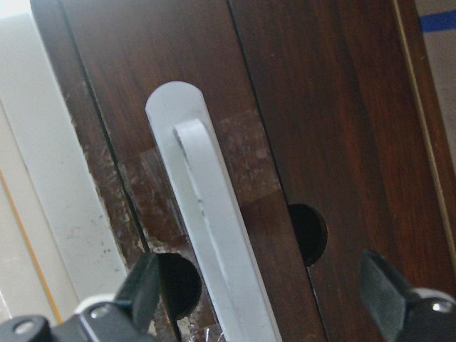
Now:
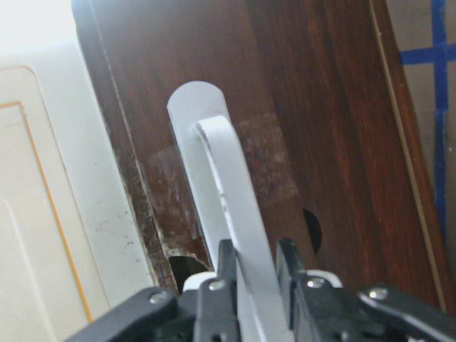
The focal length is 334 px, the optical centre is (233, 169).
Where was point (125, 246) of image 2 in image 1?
[102, 255]
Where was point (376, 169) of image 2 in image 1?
[391, 157]
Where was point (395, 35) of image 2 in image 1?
out of view
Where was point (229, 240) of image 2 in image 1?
moved
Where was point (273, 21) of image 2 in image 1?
out of view
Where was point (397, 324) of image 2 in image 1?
on the gripper
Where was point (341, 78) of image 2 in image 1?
[350, 52]
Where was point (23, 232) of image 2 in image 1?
out of view
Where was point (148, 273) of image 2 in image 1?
hidden
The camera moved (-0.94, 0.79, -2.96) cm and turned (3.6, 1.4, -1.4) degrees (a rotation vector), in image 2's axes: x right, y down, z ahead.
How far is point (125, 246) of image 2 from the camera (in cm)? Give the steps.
Same point in image 1: (102, 255)
Lens distortion: small
Without the rotation = (102, 255) rotated by (-3.6, -1.4, 1.4) degrees = (88, 275)
Shift in x = 88 - 125 = -37 px
Pixels from centre = 88 - 233 = -145 px
Depth = (focal length * move right - pixels from centre * move ahead) / shift = (334 * (-0.94) - (-145) * (-2.96)) / (-37) = (-313.96 - 429.2) / (-37) = -743.16 / (-37) = 20.1 cm
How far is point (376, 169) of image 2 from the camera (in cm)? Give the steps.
Same point in image 1: (391, 157)
Lens distortion: small
Without the rotation = (391, 157) rotated by (-3.6, -1.4, 1.4) degrees = (381, 182)
Shift in y = 182 - 169 = 13 px
Pixels from centre = 182 - 169 = 13 px
Depth = (focal length * move down - pixels from centre * move ahead) / shift = (334 * 0.79 - 13 * (-2.96)) / 13 = (263.86 - (-38.48)) / 13 = 302.34 / 13 = 23.3 cm
